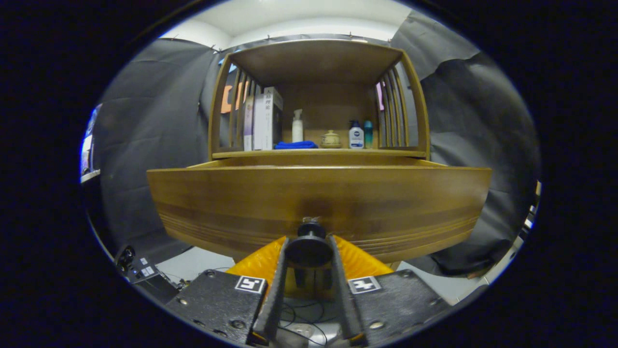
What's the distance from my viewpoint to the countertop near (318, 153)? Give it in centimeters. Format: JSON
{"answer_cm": 32.0}
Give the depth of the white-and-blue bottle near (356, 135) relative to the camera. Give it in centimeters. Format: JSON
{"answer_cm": 59.6}
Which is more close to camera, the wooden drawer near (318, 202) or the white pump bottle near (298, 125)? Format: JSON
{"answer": "wooden drawer"}
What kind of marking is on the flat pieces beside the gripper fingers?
Black-and-white square marker patterns
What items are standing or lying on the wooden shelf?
Bottles, a blue cloth, a small pot and upright boxes or books
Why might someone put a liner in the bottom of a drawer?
To protect it and stop things sliding
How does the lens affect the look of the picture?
Fisheye distortion with dark corners
